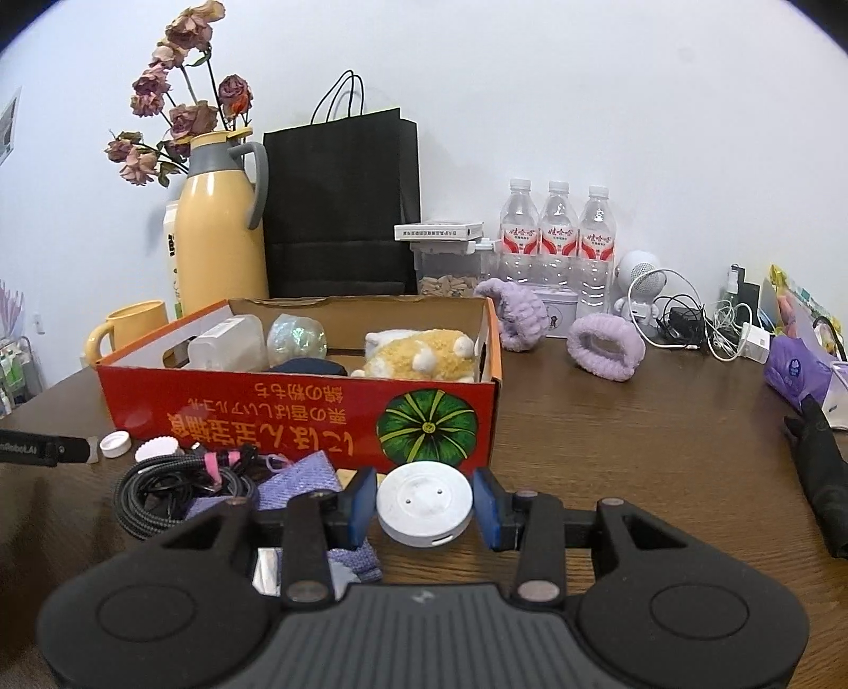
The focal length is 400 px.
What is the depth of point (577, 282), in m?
0.576
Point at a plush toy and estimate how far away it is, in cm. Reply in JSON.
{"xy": [431, 355], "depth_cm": 29.2}
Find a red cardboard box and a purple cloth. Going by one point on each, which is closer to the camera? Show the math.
Red cardboard box: pixel (290, 415), depth ≈ 23.6 cm
Purple cloth: pixel (522, 314), depth ≈ 44.2 cm
Comparison: 23.6 < 44.2
Answer: red cardboard box
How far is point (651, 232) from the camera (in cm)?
55.3
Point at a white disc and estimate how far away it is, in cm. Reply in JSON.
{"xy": [425, 501], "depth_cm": 13.3}
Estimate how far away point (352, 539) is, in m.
0.093
